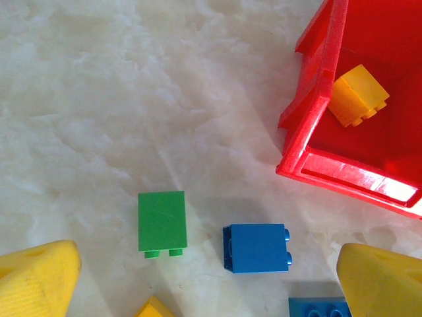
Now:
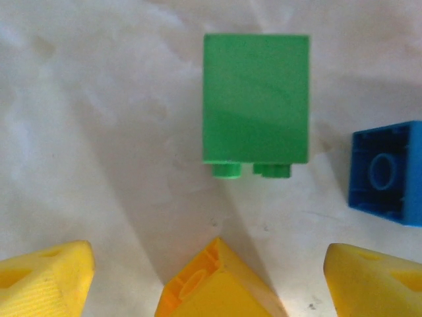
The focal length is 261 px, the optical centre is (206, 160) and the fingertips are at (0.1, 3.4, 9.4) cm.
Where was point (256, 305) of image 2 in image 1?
out of view
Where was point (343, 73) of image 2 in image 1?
[215, 197]
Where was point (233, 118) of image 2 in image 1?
[151, 229]
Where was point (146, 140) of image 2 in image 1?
[111, 241]
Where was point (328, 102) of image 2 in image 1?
[209, 212]
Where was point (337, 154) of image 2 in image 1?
[215, 240]
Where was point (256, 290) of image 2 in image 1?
out of view
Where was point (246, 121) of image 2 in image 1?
[157, 230]
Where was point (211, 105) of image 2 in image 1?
[141, 224]
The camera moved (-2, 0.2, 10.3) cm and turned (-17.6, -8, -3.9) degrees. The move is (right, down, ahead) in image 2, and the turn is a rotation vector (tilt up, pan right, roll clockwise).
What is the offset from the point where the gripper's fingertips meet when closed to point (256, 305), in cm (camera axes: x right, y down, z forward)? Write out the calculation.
Match in image 1: out of view, so can't triangulate
Depth ≈ 7.7 cm
Right of the camera = (x - centre x) · depth / focal length = (256 - 206) · 7.7 / 261 = 1.5 cm
Down from the camera = (y - centre y) · depth / focal length = (305 - 160) · 7.7 / 261 = 4.3 cm
Offset = (right, down, depth) - fingertips = (1.5, 4.3, 7.7) - (0.1, 3.4, 9.4) = (1.4, 0.9, -1.7) cm
If I closed now, would that point be between the fingertips? yes
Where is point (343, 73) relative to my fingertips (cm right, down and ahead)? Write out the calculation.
Match in image 1: (215, 197)
Lens distortion: small
Corrected for the turn = (215, 197) rotated by (17.6, 8, 3.9) degrees = (252, 118)
Parallax in x = 252 - 343 = -91 px
Pixels from centre = 252 - 206 = 46 px
Depth = (focal length · move right - pixels from centre · move ahead) / parallax = (261 · (-2) - 46 · 10.3) / (-91) = (-522 - 473.8) / (-91) = -995.8 / (-91) = 10.9 cm
Right of the camera = (x - centre x) · depth / focal length = (343 - 206) · 10.9 / 261 = 5.7 cm
Down from the camera = (y - centre y) · depth / focal length = (73 - 160) · 10.9 / 261 = -3.6 cm
Offset = (right, down, depth) - fingertips = (5.7, -3.6, 10.9) - (0.1, 3.4, 9.4) = (5.6, -7.0, 1.5) cm
If I closed now, would that point be between the fingertips? no
